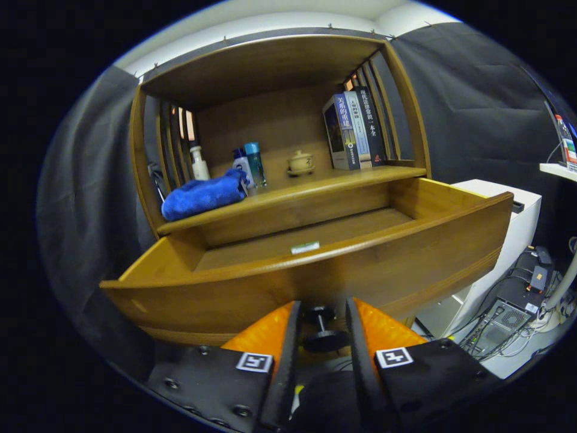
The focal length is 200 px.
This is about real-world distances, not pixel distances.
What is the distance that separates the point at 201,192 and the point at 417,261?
0.385 meters

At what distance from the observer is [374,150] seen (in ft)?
1.545

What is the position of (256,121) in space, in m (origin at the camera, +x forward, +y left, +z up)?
(0.631, 0.130, 0.390)

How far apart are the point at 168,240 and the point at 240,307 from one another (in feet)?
1.035

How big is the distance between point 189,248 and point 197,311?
332 mm

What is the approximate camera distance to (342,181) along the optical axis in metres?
0.344

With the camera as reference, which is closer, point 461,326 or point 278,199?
point 278,199

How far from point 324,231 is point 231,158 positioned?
46.6 cm

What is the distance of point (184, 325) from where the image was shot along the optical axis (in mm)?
150

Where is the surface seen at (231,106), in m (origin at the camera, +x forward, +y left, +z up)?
(0.607, 0.232, 0.469)

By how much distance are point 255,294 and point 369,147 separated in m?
0.499

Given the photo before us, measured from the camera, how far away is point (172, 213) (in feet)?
1.221

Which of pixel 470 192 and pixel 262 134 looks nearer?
pixel 470 192

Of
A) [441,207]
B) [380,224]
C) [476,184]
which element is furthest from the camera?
[476,184]

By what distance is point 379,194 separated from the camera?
47.4 centimetres

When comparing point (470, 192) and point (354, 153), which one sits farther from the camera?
point (354, 153)

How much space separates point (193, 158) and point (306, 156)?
0.364 m

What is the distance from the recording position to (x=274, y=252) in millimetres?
404

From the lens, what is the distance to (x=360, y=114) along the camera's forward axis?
17.37 inches

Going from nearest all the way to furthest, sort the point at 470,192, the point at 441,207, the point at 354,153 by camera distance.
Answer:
the point at 470,192 < the point at 441,207 < the point at 354,153

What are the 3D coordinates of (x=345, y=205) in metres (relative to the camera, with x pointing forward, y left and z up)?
(0.484, -0.143, 0.033)

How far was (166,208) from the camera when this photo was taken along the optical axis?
0.369 meters

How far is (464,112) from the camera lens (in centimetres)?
65.1
